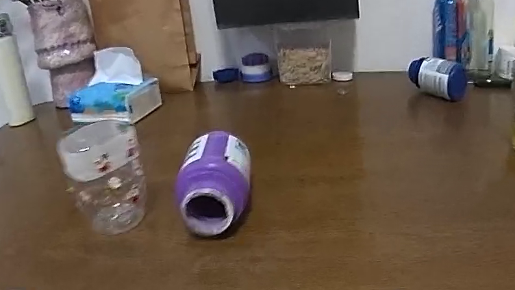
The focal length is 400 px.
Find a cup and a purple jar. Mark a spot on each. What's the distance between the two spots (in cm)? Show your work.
Cup: pixel (99, 155), depth ~ 32.1 cm
Purple jar: pixel (211, 190), depth ~ 30.9 cm
Offset in the image plane ~ 9.6 cm
Depth offset = 32.1 - 30.9 = 1.2 cm
Distance = sqrt(offset in the image plane**2 + depth offset**2) = sqrt(9.6**2 + 1.2**2) = 9.7 cm
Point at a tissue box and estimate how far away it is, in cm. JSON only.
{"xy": [128, 103], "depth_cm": 62.1}
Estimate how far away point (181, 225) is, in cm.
36.2
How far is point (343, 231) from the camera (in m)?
0.319
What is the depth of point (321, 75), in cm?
69.9
